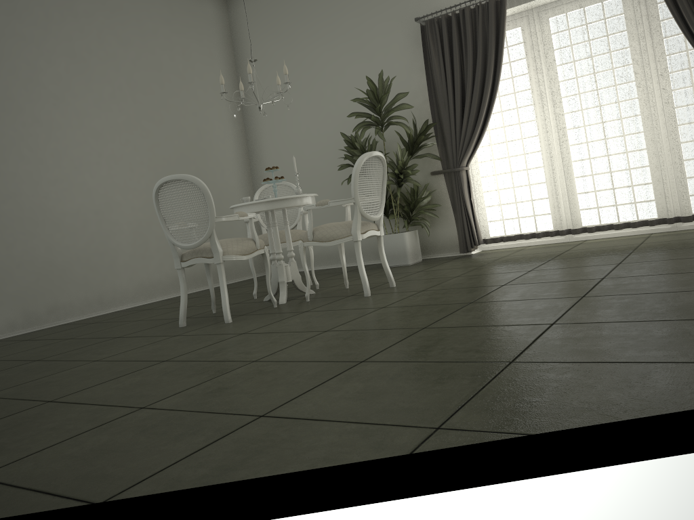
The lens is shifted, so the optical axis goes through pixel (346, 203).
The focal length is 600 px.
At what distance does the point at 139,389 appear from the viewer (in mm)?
2516

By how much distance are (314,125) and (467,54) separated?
88.1 inches

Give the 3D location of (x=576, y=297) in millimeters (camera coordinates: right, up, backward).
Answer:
(1190, -488, -3103)

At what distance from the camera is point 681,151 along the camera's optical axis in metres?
5.37

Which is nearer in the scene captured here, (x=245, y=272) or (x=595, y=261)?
(x=595, y=261)

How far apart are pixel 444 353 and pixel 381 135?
3.98 metres

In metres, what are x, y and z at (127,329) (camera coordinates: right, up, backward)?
(-1.68, -0.96, -4.57)

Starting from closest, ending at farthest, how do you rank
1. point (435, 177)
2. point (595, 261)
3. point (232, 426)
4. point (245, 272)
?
point (232, 426) → point (595, 261) → point (435, 177) → point (245, 272)

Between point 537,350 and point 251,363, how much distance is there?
1.25 meters

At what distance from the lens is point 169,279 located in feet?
22.5

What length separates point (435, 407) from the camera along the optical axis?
1.73 metres

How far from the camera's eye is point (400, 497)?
1.43 meters

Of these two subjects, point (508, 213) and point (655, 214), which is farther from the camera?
point (508, 213)

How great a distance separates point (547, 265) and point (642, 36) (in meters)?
2.50

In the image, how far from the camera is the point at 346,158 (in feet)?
21.7

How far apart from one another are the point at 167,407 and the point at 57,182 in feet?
14.5

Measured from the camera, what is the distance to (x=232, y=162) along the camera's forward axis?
7.98 meters

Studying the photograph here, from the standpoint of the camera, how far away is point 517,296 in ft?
11.2

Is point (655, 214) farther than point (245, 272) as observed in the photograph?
No

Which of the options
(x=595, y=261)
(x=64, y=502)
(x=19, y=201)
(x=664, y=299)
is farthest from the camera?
(x=19, y=201)

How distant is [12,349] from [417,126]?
14.9 feet

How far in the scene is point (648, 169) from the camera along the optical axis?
557 centimetres

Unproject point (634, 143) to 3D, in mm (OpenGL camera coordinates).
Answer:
(2717, 570, -5652)
